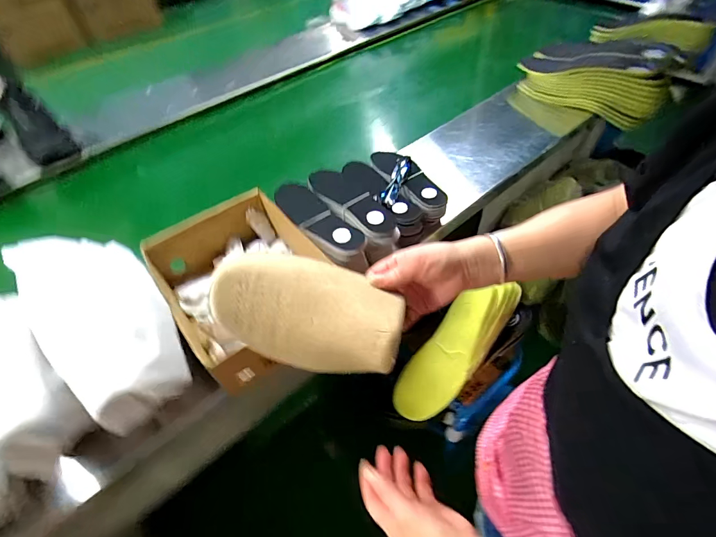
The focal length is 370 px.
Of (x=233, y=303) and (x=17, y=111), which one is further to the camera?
(x=17, y=111)

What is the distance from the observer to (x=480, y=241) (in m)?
0.387

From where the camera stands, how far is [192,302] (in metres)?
0.607

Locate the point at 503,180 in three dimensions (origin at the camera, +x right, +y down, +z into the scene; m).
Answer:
(0.312, -0.188, 0.787)

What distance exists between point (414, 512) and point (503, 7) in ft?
6.009

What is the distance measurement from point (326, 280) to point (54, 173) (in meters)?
1.052

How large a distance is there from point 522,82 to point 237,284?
3.200 feet

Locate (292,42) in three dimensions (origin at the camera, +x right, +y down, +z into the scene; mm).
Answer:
(-247, -859, 1399)

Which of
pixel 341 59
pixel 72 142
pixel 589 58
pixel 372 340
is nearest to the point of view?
pixel 372 340

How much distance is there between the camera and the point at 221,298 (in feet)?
1.114

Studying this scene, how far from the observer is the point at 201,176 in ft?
3.645

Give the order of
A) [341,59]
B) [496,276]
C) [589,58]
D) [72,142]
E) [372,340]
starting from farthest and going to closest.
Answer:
[341,59] → [72,142] → [589,58] → [496,276] → [372,340]

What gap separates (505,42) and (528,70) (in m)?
0.692

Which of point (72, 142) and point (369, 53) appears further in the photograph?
point (369, 53)

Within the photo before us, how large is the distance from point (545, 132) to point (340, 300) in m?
0.782

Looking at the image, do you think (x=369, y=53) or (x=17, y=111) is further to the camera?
(x=369, y=53)

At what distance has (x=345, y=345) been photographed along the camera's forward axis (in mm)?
330

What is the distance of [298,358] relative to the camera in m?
0.362

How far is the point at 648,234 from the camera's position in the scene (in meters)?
0.233

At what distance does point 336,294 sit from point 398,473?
21.8 centimetres

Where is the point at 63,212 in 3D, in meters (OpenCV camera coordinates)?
(-0.803, -0.153, 1.005)

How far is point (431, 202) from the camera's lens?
0.674 m

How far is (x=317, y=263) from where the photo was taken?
371 millimetres
